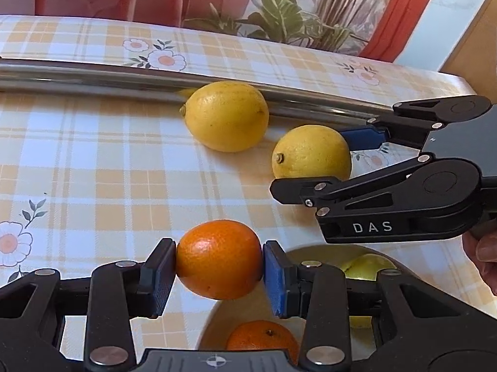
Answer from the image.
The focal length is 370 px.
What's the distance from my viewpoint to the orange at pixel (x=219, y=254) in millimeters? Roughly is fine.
136 mm
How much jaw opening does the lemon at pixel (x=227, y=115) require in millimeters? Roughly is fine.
59 mm
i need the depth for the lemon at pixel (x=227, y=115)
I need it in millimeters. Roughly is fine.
257 mm
